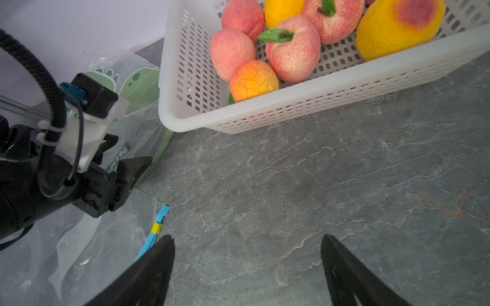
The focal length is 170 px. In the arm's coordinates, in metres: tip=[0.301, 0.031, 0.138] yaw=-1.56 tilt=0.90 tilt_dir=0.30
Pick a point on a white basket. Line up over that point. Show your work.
White basket: pixel (194, 92)
Spot straight below the gripper: (283, 235)
Gap right in the picture ≈ -0.097 m
Gap up in the picture ≈ 0.166 m
Picture right, in the arm's axes = (cos(yaw), sin(yaw)) = (cos(-1.56), sin(-1.56)) = (0.011, -1.000)
Picture up, in the arm's axes = (-sin(yaw), cos(yaw)) = (1.000, 0.011)
Move = gap right × picture right + gap up × picture up = -0.097 × (0.011, -1.000) + 0.166 × (1.000, 0.011) = (0.165, 0.099) m
New position = tip + move = (0.301, 0.031) + (0.165, 0.099) = (0.466, 0.130) m
Length of the move = √(0.165² + 0.099²) = 0.192 m
Lined up before the move (within 0.02 m)? 0.192 ≥ 0.02, so no
